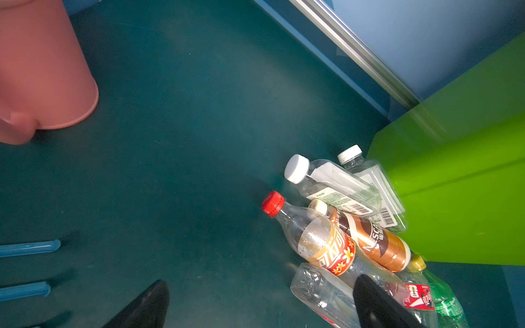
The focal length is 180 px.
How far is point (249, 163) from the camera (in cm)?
28.0
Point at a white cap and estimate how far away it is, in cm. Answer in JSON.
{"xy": [298, 165], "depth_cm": 25.8}
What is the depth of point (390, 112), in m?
0.51
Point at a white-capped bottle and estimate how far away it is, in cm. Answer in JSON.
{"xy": [325, 182], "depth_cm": 26.9}
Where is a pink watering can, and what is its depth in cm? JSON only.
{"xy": [48, 85], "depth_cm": 15.8}
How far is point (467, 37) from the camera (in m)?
0.36
